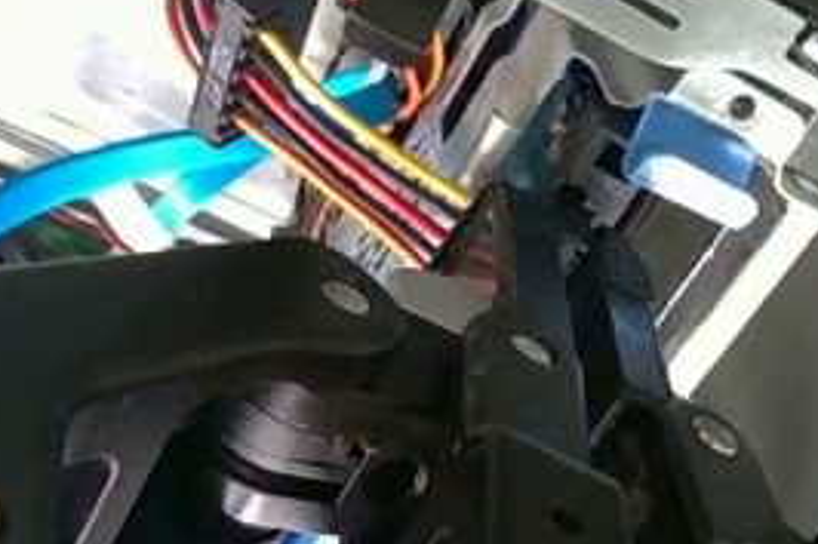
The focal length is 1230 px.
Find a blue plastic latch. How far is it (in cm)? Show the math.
Pixel: (684, 158)
Edge pixels: (634, 133), (749, 190)
Apparent size = sqrt((749 - 634)**2 + (190 - 133)**2) = 128 px
Real size ~ 1.5 cm
Distance = focal length * real size / apparent size = 1230 * 1.5 / 128 = 14.4 cm
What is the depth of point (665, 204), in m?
0.159
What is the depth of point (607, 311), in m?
0.142
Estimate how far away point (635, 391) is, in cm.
13.3
